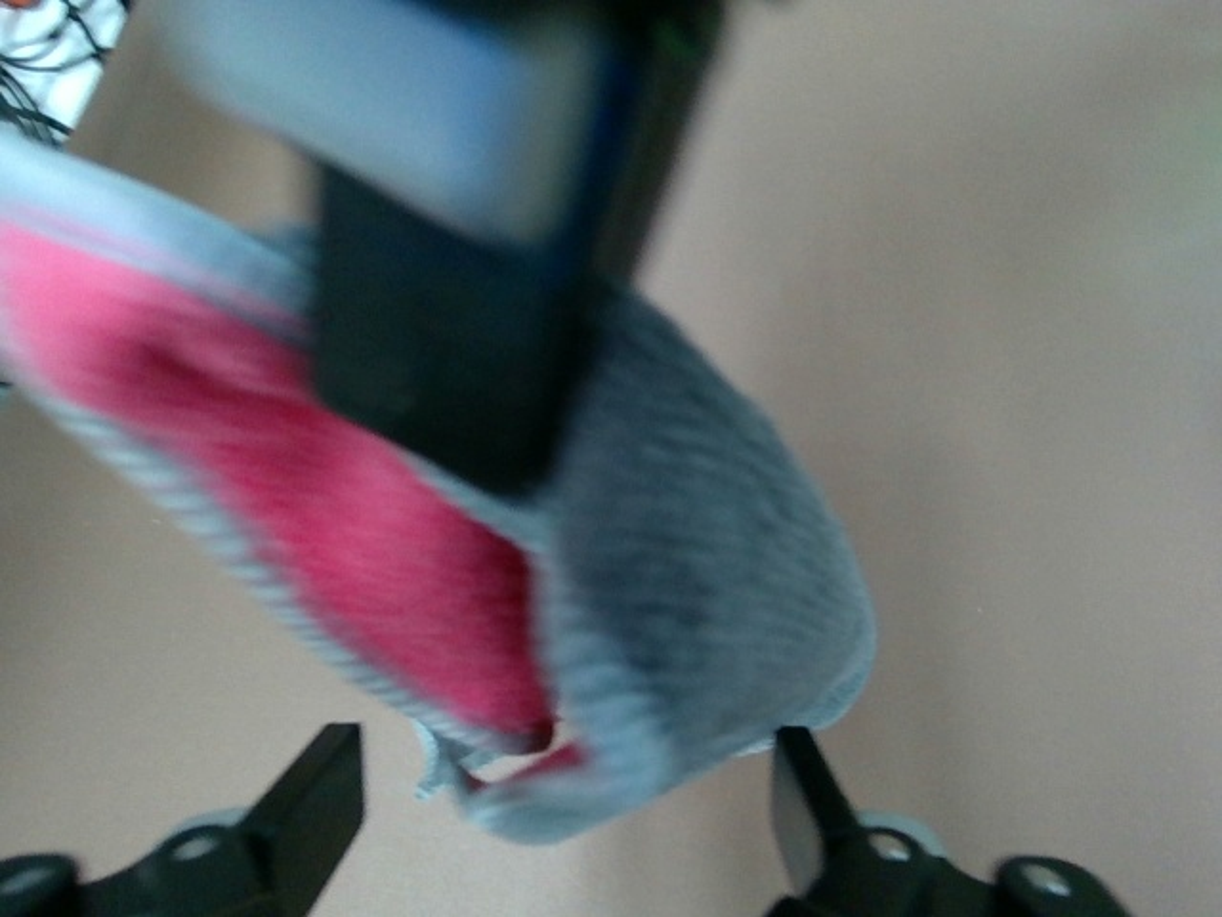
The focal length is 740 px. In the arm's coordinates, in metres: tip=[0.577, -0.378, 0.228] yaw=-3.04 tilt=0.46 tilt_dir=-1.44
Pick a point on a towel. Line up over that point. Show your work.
Towel: at (663, 602)
Spot straight below the gripper: (570, 746)
Gap right in the picture ≈ 0.019 m
Gap up in the picture ≈ 0.021 m
Picture right, in the arm's axes = (cos(yaw), sin(yaw)) = (cos(-3.04), sin(-3.04)) = (-0.995, -0.101)
Picture up, in the arm's axes = (-sin(yaw), cos(yaw)) = (0.101, -0.995)
Move = gap right · picture right + gap up · picture up = 0.019 · (-0.995, -0.101) + 0.021 · (0.101, -0.995) = (-0.017, -0.023) m
Target = tip + move = (0.577, -0.378) + (-0.017, -0.023) = (0.560, -0.401) m
Length of the move = √((-0.017)² + (-0.023)²) = 0.029 m
Lined up before moving (within 0.02 m)? 0.029 ≥ 0.02, so no
